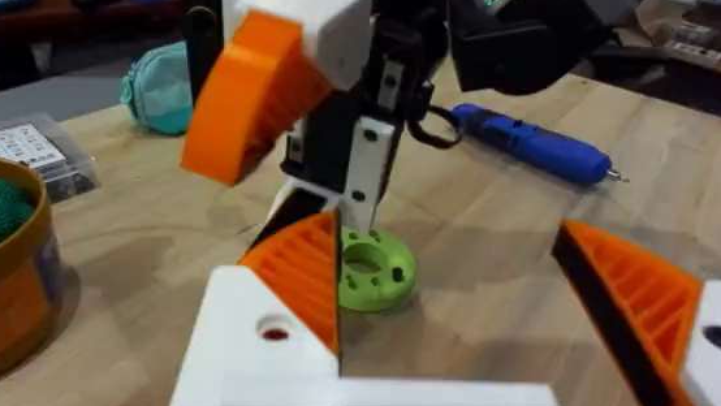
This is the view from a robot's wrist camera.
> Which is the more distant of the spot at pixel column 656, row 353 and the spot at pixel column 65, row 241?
spot at pixel column 65, row 241
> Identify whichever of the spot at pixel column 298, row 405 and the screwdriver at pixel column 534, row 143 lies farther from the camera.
screwdriver at pixel column 534, row 143
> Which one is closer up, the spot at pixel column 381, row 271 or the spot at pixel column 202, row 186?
spot at pixel column 381, row 271
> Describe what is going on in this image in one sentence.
A black and white robot arm with orange gripper parts reaches over a green ring on a wooden table, with a blue pen-shaped tool, a teal pouch and a tub around it, seen from between another gripper's orange jaws.
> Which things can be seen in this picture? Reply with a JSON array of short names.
["orange and white gripper jaws", "black and white robot arm", "green ring with holes", "blue pen-shaped screwdriver", "teal zipped pouch", "clear plastic box with a white label", "orange-brown tub with something green inside", "wooden table"]
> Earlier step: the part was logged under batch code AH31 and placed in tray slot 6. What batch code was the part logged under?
The part was logged under batch code AH31.
